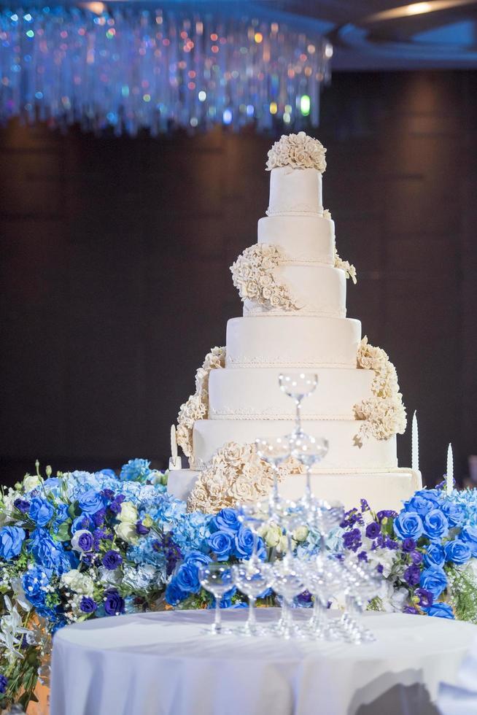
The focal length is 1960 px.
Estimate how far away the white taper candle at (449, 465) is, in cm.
923.4
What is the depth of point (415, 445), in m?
9.503
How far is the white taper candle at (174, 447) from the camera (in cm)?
1044.4
